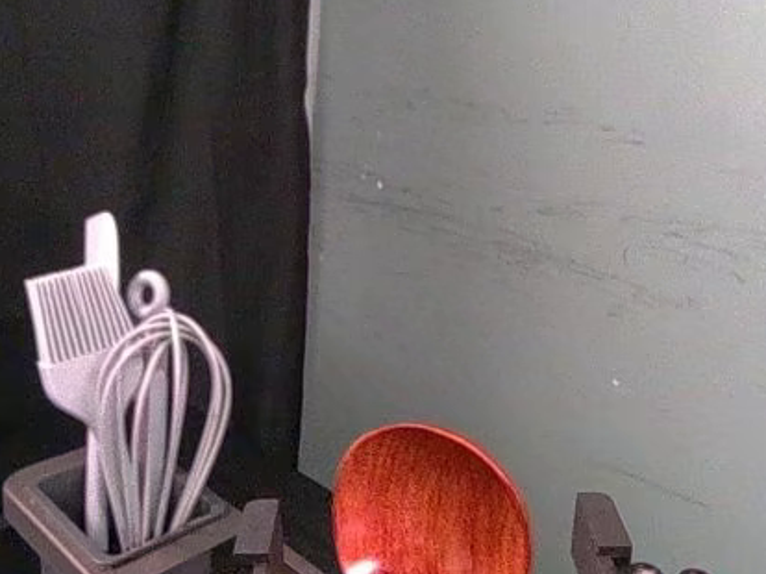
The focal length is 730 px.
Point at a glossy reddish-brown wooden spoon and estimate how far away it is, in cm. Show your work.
Position in the image: (430, 519)
Endpoints: (338, 549), (530, 542)
Span in pixels = √((530 - 338)² + (549 - 542)²) = 192 px
True span ≈ 5.6 cm
Depth = focal length · true span / span in pixels = 730 · 5.6 / 192 = 21.3 cm
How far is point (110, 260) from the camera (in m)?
0.281
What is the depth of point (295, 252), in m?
0.921
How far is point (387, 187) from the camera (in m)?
0.866
